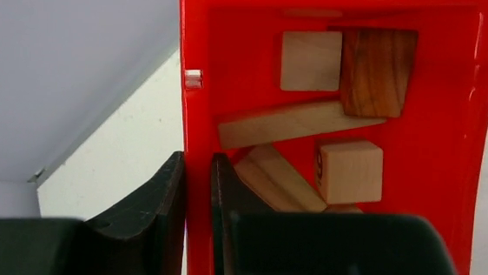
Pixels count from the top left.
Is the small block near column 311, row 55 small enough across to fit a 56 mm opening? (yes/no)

Yes

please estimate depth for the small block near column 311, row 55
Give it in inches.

~6.4 in

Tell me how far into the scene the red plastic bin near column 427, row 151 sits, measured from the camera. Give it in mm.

~155 mm

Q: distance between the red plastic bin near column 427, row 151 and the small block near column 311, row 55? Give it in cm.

~7.0 cm

